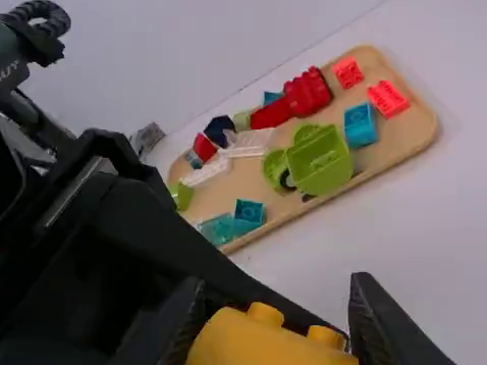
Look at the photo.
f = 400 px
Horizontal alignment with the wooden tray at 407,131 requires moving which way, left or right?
Right.
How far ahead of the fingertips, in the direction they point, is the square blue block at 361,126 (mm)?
347mm.
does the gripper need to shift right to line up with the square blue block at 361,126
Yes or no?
Yes.
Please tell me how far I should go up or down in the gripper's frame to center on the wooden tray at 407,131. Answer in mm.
Down 97mm.
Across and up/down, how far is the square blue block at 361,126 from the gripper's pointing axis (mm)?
Right 91mm, down 100mm.
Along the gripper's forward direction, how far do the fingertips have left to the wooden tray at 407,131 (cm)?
32.9cm.
